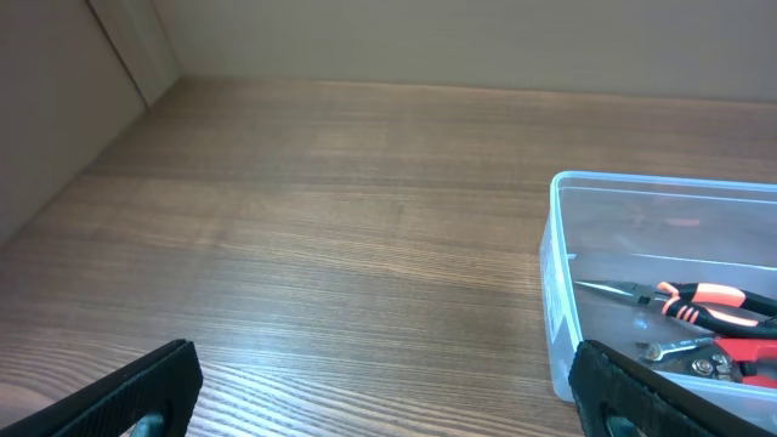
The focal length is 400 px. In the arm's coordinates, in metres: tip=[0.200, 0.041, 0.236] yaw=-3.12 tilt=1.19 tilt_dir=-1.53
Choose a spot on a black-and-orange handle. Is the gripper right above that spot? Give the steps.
Black-and-orange handle: pixel (699, 291)
Where the gripper would land: below the picture
Gap right in the picture ≈ 0.277 m
Gap up in the picture ≈ 0.156 m
Picture right, in the arm's axes = (cos(yaw), sin(yaw)) = (cos(-3.12), sin(-3.12)) = (-1.000, -0.022)
Picture up, in the arm's axes = (-sin(yaw), cos(yaw)) = (0.022, -1.000)
Move = gap right × picture right + gap up × picture up = 0.277 × (-1.000, -0.022) + 0.156 × (0.022, -1.000) = (-0.274, -0.162) m
New position = tip + move = (0.200, 0.041) + (-0.274, -0.162) = (-0.074, -0.121) m
Distance to move = √((-0.274)² + (-0.162)²) = 0.318 m
Lined up (within 0.02 m)? 0.318 ≥ 0.02, so no
